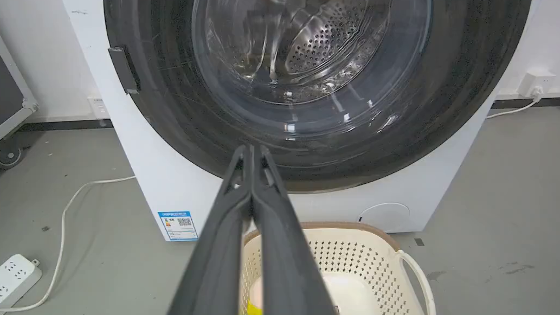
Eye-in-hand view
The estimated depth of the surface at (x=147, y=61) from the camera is 30.8 centimetres.
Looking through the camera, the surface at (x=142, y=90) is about 32.5 centimetres away.
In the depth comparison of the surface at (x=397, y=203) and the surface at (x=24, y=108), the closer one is the surface at (x=397, y=203).
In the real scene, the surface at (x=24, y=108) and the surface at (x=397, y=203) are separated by 121.2 centimetres, point to point.
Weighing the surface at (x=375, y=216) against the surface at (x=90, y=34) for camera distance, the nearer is the surface at (x=90, y=34).
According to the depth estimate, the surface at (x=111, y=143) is 95.0 centimetres from the camera.
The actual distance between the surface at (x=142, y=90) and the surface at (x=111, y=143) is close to 78.0 centimetres.
